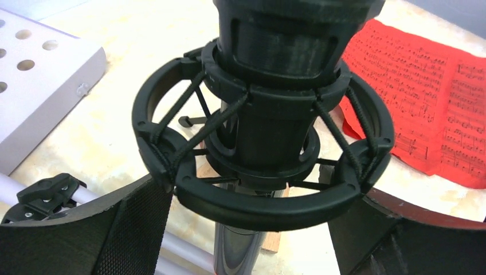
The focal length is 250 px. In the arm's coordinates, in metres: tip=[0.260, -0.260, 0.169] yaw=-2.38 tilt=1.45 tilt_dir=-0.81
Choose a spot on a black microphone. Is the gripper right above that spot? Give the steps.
Black microphone: pixel (270, 67)
Spot straight below the gripper: (247, 169)
Gap right in the image: about 0.004 m
Gap up in the image: about -0.003 m
Image right, in the arm's axes = (cos(yaw), sin(yaw)) = (cos(-2.38), sin(-2.38)) = (-0.724, -0.690)
Image up, in the arm's axes = (-sin(yaw), cos(yaw)) = (0.690, -0.724)
Move = gap right * image right + gap up * image up = 0.004 * (-0.724, -0.690) + (-0.003) * (0.690, -0.724) = (-0.005, -0.001) m
Target = tip + move = (0.260, -0.260) + (-0.005, -0.001) = (0.255, -0.261) m
Distance to move = sqrt((-0.005)^2 + (-0.001)^2) = 0.005 m
Lined up (within 0.02 m)? 0.005 < 0.02, so yes
